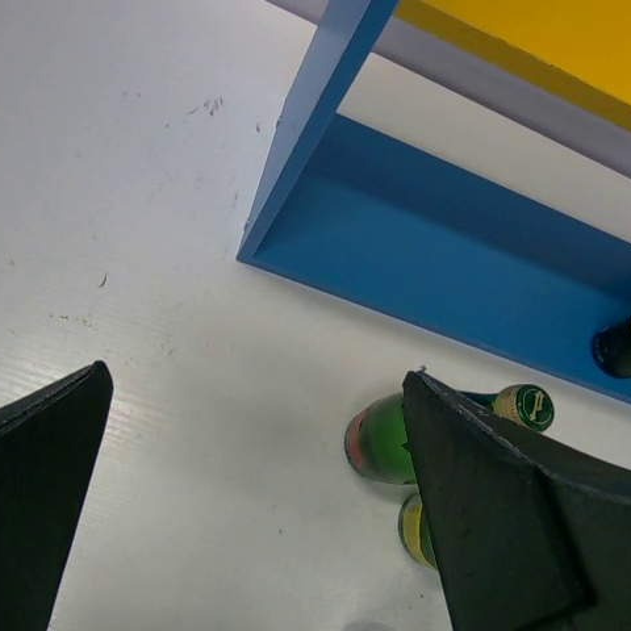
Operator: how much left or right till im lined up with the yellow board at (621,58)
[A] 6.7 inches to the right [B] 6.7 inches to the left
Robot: A
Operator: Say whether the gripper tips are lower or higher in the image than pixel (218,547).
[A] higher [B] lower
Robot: A
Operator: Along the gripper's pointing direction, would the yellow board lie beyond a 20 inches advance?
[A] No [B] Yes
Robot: A
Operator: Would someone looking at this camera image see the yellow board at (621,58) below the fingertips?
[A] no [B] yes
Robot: A
